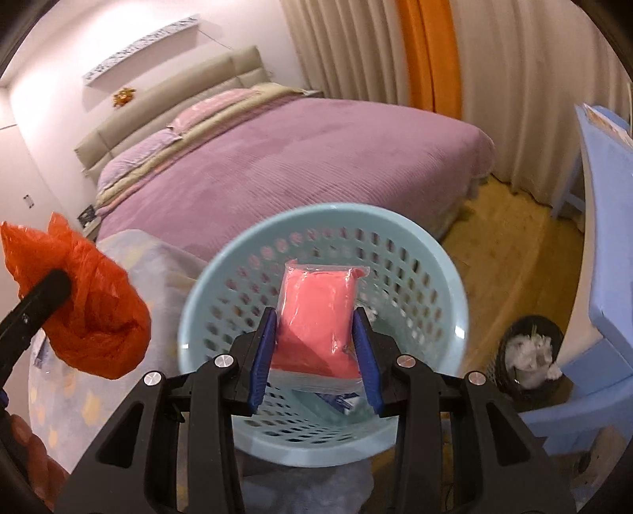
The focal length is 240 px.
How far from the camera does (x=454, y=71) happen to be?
0.995 meters

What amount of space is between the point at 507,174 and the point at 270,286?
164.9 cm

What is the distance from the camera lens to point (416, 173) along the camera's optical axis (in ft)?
2.049

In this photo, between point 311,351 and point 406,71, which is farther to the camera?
point 406,71

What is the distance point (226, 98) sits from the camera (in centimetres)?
143.5

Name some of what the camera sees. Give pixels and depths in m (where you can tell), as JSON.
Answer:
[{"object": "counter", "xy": [131, 257], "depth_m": 0.303}, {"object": "wastebin", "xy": [530, 356]}, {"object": "laundry basket", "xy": [447, 277], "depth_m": 0.185}, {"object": "bed", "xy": [301, 158], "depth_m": 0.790}]

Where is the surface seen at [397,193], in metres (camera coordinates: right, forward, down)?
(0.208, 0.595, -0.163)

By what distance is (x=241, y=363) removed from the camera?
0.079 meters

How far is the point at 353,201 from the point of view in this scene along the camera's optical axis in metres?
0.569

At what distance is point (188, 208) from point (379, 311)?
0.734m

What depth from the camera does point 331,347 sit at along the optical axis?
10.8 cm

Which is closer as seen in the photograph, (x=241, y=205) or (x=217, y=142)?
(x=241, y=205)

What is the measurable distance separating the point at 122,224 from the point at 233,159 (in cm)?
66.5

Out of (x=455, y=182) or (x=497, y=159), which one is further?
(x=497, y=159)

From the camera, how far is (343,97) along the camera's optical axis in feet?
6.144

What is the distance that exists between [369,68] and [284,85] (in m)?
1.076

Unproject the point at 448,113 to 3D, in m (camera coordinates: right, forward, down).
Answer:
(0.880, 1.249, -0.961)

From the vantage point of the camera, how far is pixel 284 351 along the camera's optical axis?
110 mm
